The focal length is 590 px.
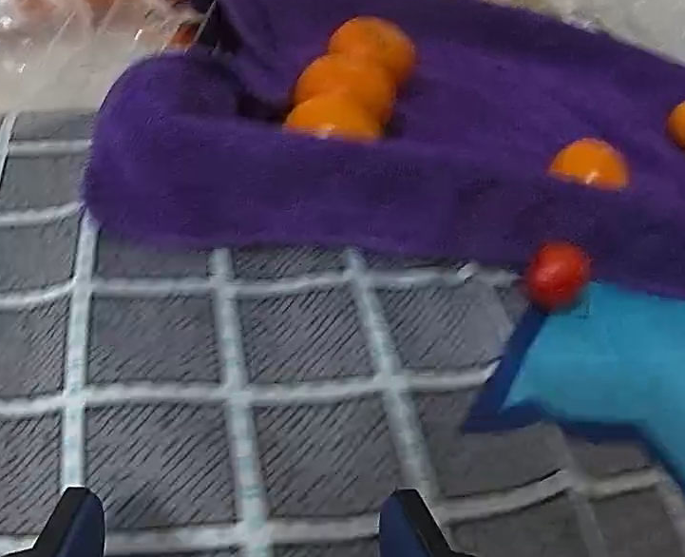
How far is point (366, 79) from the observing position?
8.65 inches

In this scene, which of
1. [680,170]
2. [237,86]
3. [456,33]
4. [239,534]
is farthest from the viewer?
[456,33]

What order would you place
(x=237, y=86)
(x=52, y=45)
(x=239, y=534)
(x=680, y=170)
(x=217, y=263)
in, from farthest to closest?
(x=680, y=170)
(x=52, y=45)
(x=237, y=86)
(x=217, y=263)
(x=239, y=534)

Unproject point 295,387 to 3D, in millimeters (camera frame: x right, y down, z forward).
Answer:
(-12, 28, 151)

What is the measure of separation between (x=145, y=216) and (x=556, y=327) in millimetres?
136

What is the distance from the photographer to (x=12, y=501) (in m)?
0.113

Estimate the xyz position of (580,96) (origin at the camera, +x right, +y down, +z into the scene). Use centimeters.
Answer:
(14.4, -10.9, 31.6)

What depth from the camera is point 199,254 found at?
17.9 cm

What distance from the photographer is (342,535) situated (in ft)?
0.405

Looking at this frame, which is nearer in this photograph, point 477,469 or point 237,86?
point 477,469

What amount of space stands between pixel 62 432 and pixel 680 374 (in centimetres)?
19.7

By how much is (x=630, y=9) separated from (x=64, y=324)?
0.466 metres

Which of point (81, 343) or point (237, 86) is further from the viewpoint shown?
point (237, 86)

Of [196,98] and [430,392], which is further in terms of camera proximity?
[196,98]

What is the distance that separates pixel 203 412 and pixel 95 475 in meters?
0.032

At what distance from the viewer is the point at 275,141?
0.168 metres

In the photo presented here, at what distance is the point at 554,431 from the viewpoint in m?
0.152

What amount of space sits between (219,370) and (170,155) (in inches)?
2.59

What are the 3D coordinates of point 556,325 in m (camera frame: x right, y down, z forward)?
(0.071, 0.014, 0.184)

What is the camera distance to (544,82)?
1.048 ft

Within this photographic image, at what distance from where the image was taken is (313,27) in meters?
0.312

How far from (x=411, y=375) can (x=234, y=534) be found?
2.59 inches

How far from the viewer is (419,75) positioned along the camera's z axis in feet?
0.956
